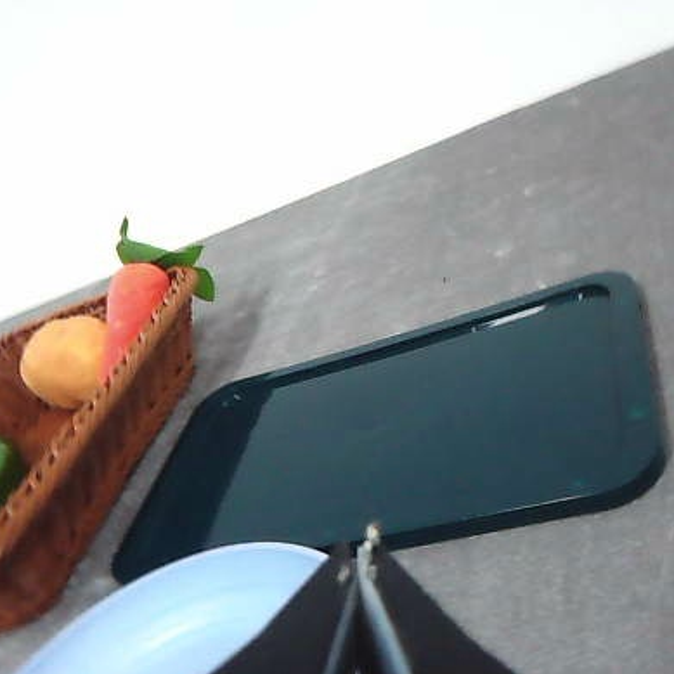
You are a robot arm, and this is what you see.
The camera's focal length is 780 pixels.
fingertip line-up move for the blue plate located at (163, 631) (mm; count right and up as positive):
-83, -134
forward gap from fingertips along the gripper's pointing direction to the blue plate located at (163, 631) (mm):
172
